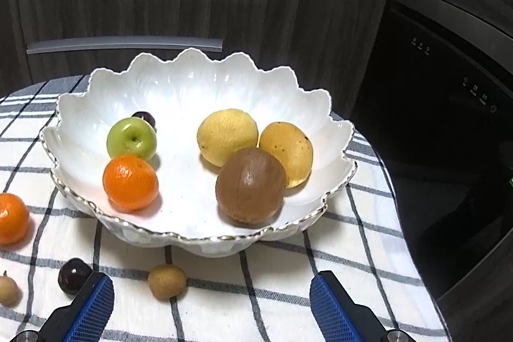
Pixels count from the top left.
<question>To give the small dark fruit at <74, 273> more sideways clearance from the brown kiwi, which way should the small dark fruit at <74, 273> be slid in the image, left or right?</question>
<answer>left</answer>
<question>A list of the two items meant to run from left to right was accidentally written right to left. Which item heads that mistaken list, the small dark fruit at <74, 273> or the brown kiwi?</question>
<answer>the brown kiwi</answer>
